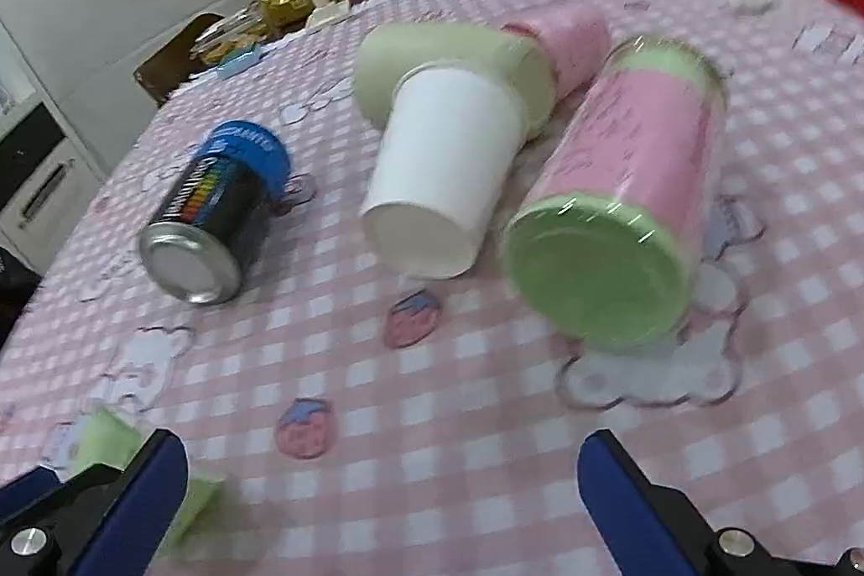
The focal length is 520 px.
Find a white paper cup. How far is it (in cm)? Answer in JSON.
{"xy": [455, 127], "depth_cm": 21.7}
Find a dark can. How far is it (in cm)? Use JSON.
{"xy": [203, 241], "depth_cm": 25.7}
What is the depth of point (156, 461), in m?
0.097
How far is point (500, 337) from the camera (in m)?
0.203
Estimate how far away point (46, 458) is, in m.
0.262
